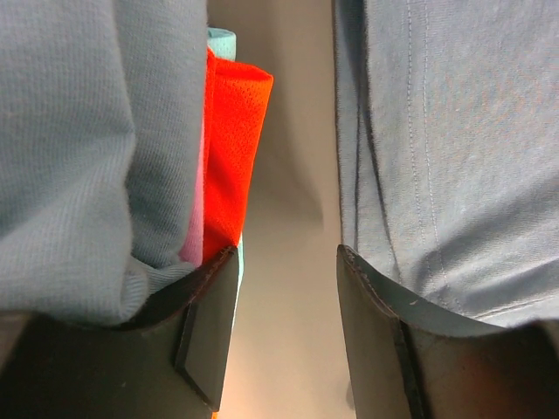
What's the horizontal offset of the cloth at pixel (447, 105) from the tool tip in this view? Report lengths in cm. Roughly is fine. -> right 6 cm
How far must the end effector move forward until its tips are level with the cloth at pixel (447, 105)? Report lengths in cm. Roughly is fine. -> approx. 3 cm
